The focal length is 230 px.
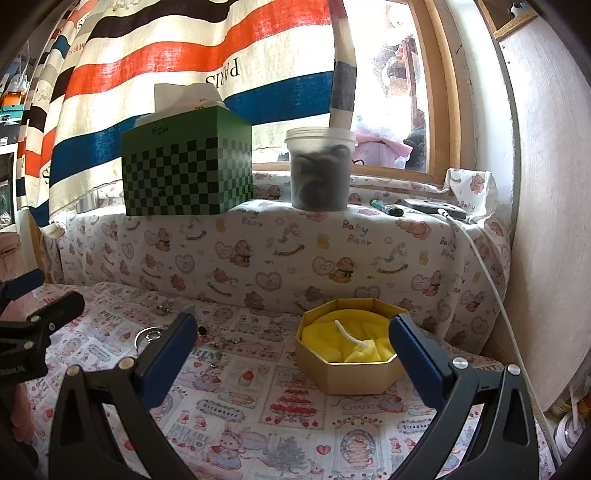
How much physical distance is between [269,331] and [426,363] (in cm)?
22.8

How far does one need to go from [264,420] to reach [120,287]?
1.215 feet

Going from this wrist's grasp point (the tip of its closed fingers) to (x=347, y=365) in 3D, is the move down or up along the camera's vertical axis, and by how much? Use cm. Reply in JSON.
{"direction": "down", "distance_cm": 5.7}

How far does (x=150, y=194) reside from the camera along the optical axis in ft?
0.85

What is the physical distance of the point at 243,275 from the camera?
11.87 inches

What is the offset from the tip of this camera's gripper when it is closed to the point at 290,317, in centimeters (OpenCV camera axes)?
(-0.6, 5.7, 17.0)

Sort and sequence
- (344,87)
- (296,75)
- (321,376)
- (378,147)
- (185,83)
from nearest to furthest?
(321,376) → (344,87) → (296,75) → (185,83) → (378,147)

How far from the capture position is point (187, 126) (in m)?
0.22

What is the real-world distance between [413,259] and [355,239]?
0.265 ft

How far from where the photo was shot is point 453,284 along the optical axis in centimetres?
24.0

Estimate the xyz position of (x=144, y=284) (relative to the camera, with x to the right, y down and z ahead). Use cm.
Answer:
(-26.7, 6.3, 33.8)

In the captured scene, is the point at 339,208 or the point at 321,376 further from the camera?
the point at 339,208

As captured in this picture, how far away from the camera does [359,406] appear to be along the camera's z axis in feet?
0.52

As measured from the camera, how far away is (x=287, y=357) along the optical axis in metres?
0.23

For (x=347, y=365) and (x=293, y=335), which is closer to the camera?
(x=347, y=365)

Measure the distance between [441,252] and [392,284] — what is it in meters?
0.08

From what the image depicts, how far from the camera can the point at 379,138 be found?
396mm

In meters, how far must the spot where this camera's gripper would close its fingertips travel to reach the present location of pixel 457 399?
0.10

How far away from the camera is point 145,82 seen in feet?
0.78

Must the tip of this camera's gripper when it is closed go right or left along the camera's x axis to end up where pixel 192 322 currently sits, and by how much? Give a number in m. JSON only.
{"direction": "left", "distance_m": 0.050}

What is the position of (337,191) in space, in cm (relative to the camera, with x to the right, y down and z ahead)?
(5.4, -7.2, 27.4)

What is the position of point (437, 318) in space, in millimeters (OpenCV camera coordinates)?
(208, 100, 269)

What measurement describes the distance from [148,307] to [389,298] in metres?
0.35

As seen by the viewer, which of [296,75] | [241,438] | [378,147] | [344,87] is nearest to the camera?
[241,438]

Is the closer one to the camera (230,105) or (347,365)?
(347,365)

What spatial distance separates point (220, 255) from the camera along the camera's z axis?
0.977 feet

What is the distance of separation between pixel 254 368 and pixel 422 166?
0.45 metres
